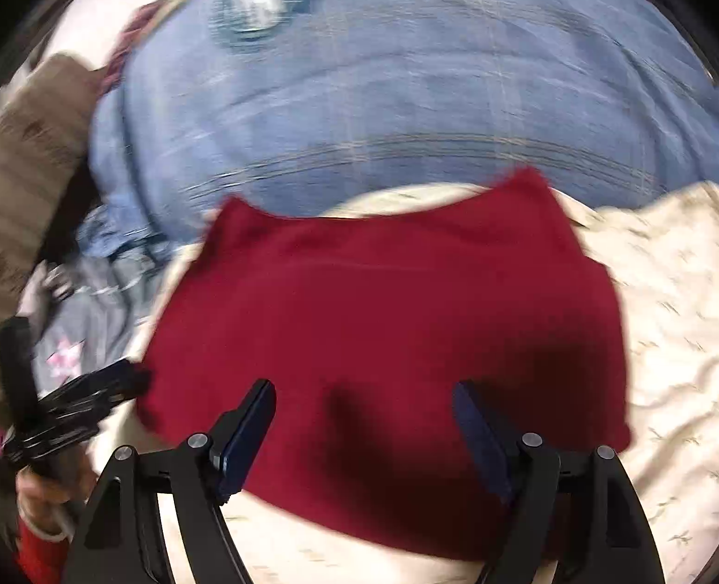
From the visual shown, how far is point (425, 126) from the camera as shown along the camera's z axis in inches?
8.97

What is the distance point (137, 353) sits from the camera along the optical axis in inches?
10.29

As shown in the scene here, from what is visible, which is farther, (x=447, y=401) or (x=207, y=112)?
(x=207, y=112)

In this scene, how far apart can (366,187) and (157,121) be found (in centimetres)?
36.4

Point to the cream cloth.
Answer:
(671, 314)

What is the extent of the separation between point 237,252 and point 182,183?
215 mm

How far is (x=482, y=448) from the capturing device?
0.075m

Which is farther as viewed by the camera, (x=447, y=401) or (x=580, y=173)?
(x=580, y=173)

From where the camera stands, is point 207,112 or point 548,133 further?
point 207,112

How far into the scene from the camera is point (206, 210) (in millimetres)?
350

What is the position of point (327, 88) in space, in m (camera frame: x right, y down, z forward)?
(-0.032, -0.208, 0.235)

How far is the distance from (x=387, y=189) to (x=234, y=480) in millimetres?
269

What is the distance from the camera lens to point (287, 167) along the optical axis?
290mm

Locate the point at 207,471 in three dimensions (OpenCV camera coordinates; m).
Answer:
(-0.043, 0.049, 0.059)

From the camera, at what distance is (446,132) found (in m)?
0.225

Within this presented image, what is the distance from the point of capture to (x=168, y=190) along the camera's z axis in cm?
35.3

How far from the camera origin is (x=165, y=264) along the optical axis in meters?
0.432

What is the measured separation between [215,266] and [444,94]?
0.263 meters
